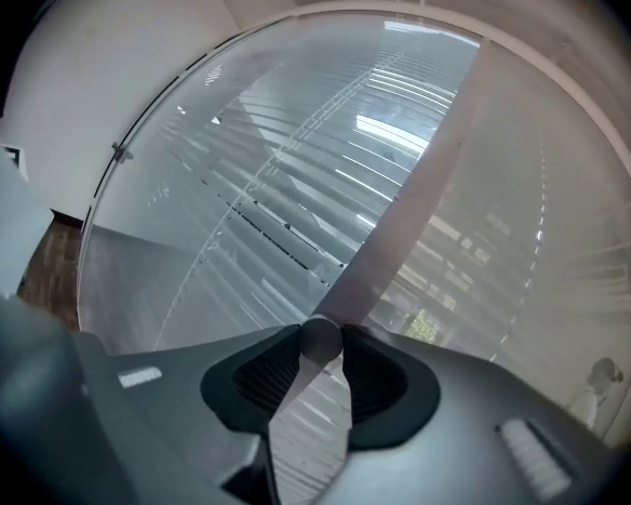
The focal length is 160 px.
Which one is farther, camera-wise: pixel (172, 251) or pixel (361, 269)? Pixel (172, 251)
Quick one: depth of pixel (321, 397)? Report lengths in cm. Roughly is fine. ~13 centimeters
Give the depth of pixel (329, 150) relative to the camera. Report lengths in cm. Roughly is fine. ~18 centimeters
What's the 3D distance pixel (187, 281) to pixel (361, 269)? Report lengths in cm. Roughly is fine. ~23 centimeters
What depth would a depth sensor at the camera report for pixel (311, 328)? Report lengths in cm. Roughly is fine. ~10 centimeters
